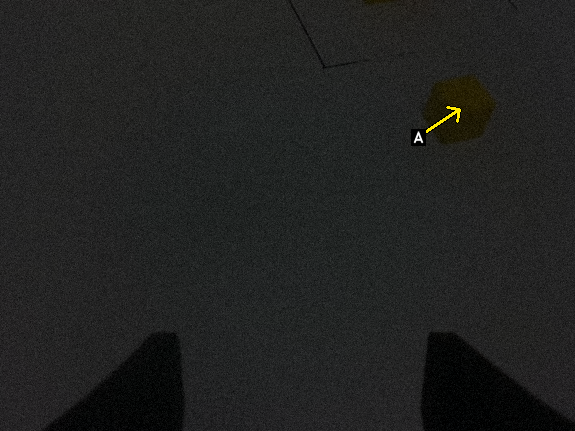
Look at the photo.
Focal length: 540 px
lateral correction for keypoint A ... right
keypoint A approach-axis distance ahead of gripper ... 347 millimeters
